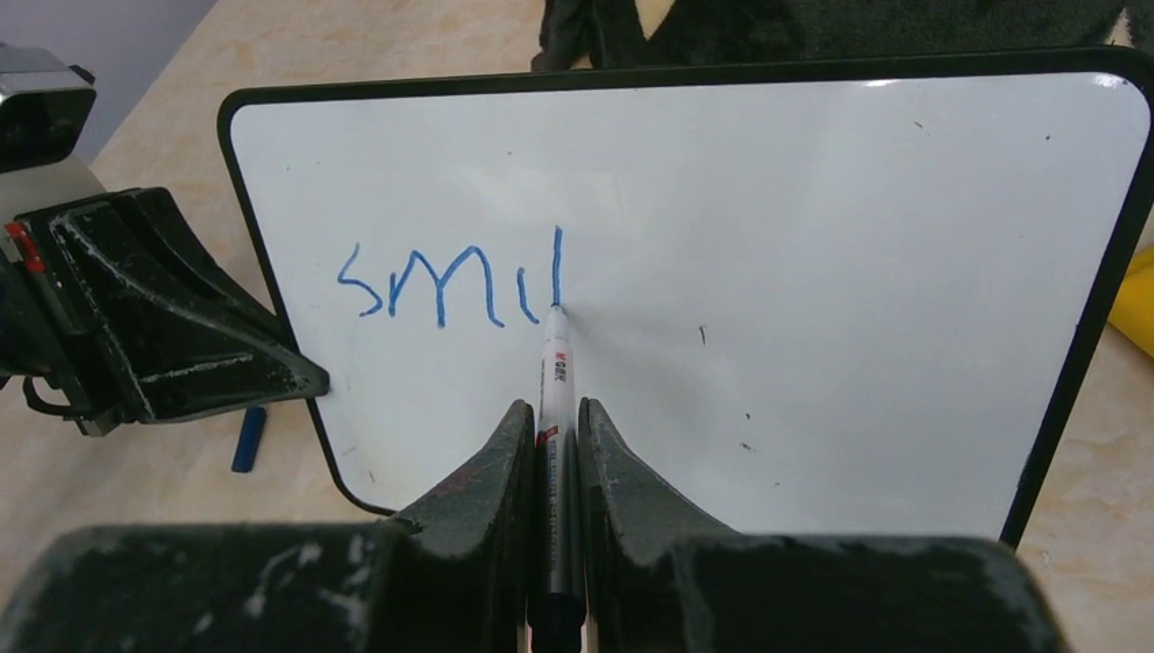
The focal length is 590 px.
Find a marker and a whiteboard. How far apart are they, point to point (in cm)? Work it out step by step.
Marker: pixel (558, 567), depth ≈ 9.3 cm
Whiteboard: pixel (823, 231), depth ≈ 17.3 cm
Gap across the image ≈ 10.1 cm
Depth gap = 17.3 − 9.3 = 8.0 cm
Straight-line distance = √(gap across the image² + depth gap²) = √(10.1² + 8.0²) = 12.9 cm
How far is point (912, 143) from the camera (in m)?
0.155
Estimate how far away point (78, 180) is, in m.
0.259
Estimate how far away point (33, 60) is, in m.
0.231
